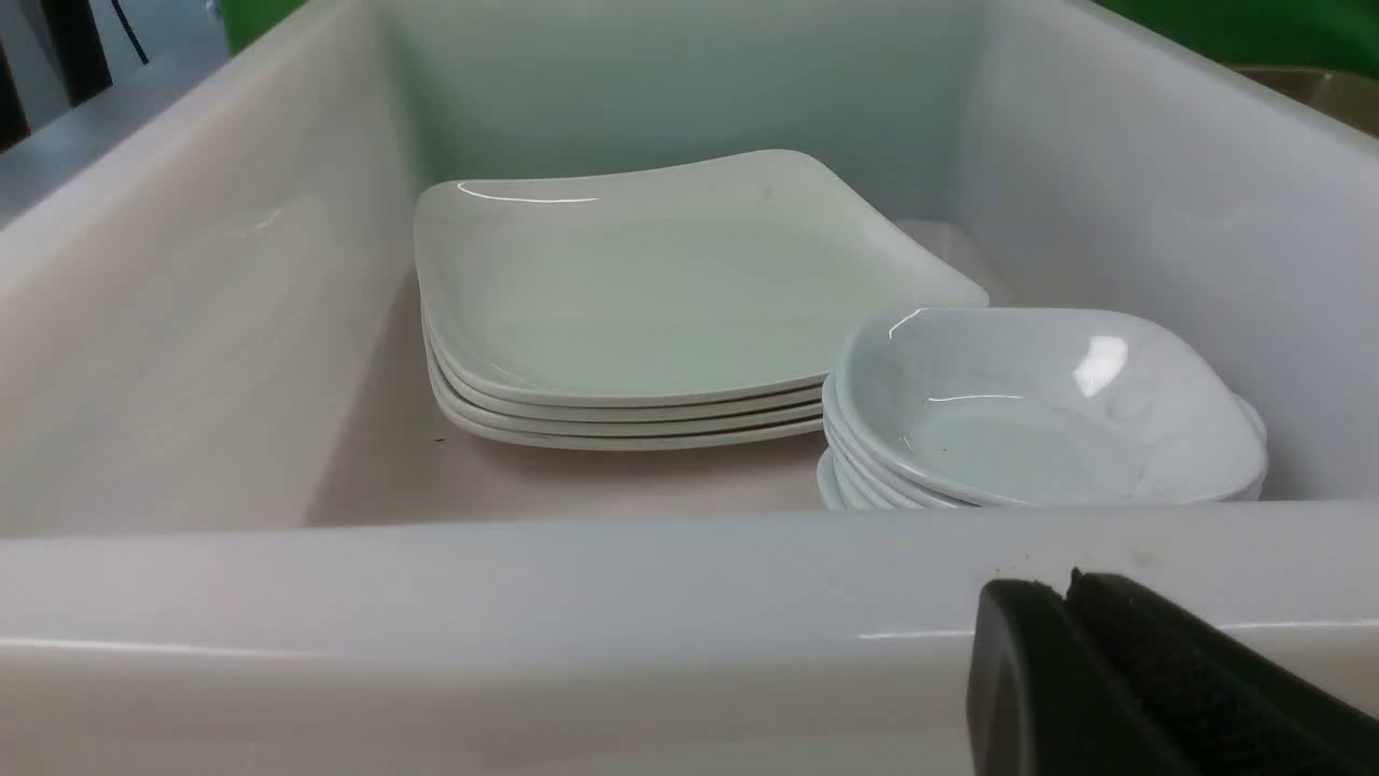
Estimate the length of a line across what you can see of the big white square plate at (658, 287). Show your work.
True size ≈ 23.3 cm
Edges: (426, 307), (933, 256)
Apparent size = √((933 - 426)² + (307 - 256)²) = 510 px
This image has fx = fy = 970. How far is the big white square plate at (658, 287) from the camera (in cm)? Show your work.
Depth = focal length · true size / apparent size = 970 · 23.3 / 510 = 44.3 cm
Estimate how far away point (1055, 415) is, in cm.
34.3
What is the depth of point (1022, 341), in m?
0.357
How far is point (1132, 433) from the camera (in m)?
0.327
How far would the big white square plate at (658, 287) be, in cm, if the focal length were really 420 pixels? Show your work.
Depth = focal length · true size / apparent size = 420 · 23.3 / 510 = 19.2 cm
